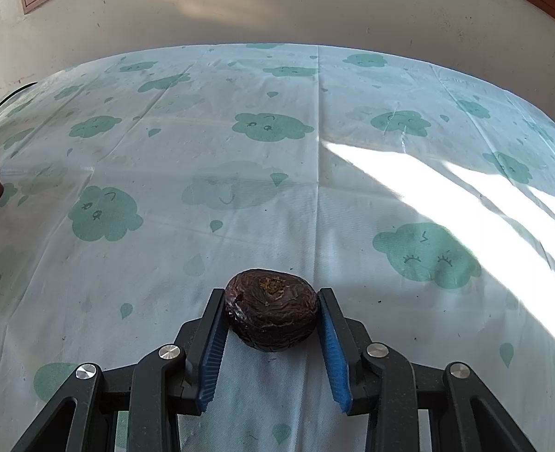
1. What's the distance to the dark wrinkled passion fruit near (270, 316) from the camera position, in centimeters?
I'd say 9.9 cm.
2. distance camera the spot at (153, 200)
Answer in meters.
About 0.170 m.
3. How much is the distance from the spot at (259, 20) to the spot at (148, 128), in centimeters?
It's about 47.0 cm.
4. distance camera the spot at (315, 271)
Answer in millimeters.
139 mm or so.
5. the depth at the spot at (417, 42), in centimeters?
47.5 cm or so.
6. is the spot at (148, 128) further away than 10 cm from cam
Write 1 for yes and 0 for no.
1
